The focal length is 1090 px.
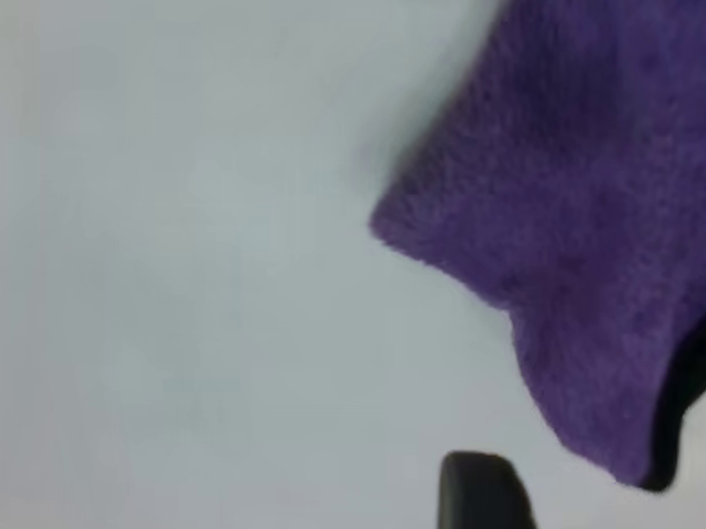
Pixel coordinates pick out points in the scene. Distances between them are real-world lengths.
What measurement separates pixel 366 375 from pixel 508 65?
95mm

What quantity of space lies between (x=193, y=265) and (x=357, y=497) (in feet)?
0.280

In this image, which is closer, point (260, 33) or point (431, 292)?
point (260, 33)

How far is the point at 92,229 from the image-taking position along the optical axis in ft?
0.903

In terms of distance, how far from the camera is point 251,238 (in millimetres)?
270

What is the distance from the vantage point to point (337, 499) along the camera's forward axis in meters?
0.314

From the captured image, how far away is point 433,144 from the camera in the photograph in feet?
0.806

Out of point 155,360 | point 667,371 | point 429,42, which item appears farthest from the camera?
point 155,360

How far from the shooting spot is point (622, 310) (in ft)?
0.834

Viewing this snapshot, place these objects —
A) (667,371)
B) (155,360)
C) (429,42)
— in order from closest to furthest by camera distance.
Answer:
(429,42) → (667,371) → (155,360)

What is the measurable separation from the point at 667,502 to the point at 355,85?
5.54 inches

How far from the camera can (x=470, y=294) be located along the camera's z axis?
0.888 feet

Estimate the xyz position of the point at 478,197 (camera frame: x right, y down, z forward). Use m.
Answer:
(0.028, -0.015, 0.249)

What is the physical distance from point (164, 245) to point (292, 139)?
4.7 centimetres

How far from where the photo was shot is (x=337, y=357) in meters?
0.287

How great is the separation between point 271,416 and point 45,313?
0.068 m

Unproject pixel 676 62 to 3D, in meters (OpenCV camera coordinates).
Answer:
(0.064, -0.041, 0.225)

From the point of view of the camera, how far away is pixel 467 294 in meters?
0.271

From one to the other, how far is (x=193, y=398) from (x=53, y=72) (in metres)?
0.100

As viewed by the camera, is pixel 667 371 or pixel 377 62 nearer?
pixel 377 62

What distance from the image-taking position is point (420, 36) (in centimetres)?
23.5

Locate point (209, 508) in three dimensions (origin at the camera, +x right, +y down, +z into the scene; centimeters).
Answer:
(-4.2, 7.2, 32.3)

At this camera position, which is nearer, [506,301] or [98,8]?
[98,8]
